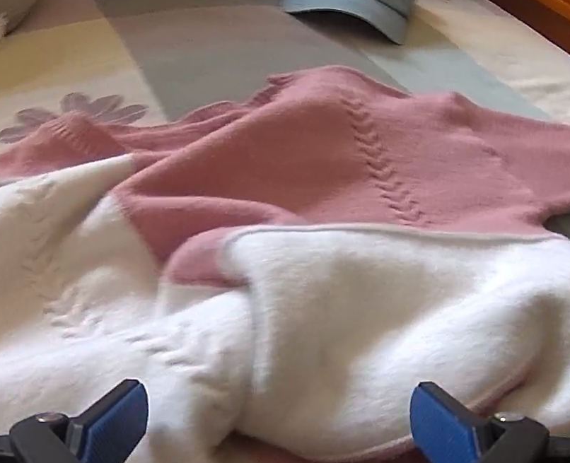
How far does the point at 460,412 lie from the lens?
11.1 cm

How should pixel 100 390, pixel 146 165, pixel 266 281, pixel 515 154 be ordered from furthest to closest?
pixel 515 154 → pixel 146 165 → pixel 266 281 → pixel 100 390

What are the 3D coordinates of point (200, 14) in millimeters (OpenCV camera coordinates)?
(-90, -234, 529)

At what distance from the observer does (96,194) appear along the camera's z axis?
27.1 centimetres

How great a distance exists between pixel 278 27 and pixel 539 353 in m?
0.457

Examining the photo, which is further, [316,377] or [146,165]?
[146,165]

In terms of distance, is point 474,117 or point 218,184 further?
point 474,117

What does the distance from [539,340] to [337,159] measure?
0.199 meters

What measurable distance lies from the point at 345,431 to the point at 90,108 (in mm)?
309

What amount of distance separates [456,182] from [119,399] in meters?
0.310

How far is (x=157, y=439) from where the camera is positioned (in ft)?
0.500

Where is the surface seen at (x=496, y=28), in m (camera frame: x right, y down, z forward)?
(0.328, -0.321, 0.736)

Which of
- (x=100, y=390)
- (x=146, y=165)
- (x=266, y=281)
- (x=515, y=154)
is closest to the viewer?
(x=100, y=390)

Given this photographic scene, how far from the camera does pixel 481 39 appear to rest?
677 millimetres

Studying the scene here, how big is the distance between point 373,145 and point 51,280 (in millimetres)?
236

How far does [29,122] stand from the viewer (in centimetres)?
34.9

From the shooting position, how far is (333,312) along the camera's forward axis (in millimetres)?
188

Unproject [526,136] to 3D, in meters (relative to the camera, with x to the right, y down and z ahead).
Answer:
(0.224, -0.091, 0.449)

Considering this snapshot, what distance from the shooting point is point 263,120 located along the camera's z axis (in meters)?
0.333

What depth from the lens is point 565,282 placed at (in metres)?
0.184

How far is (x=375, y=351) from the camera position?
185 millimetres

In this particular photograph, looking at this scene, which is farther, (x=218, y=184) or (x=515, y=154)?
(x=515, y=154)

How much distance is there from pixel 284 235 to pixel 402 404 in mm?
80
